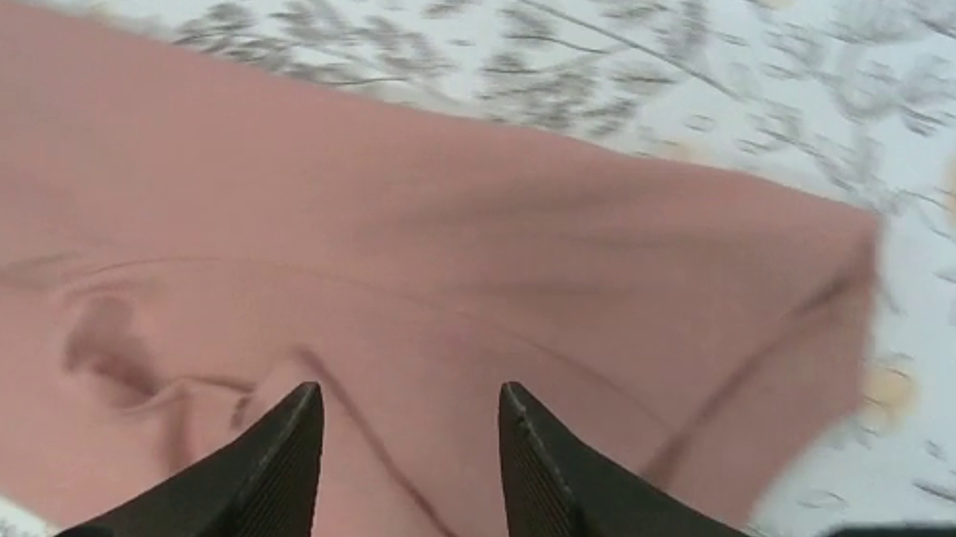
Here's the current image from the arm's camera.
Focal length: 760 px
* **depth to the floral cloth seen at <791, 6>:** 0.221 m.
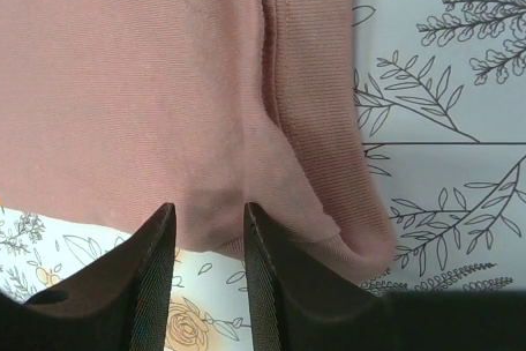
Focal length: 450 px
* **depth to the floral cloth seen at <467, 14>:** 0.114 m.
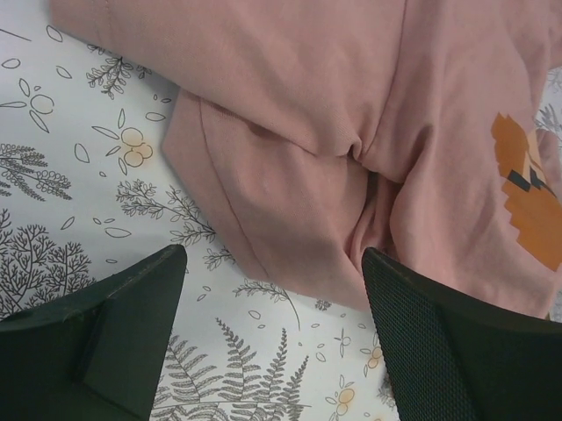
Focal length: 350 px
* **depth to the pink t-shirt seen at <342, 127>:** 0.142 m.
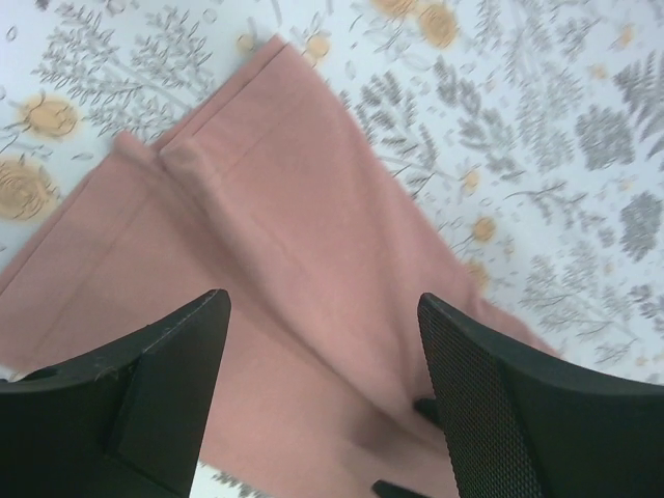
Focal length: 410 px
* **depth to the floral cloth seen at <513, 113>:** 0.295 m.
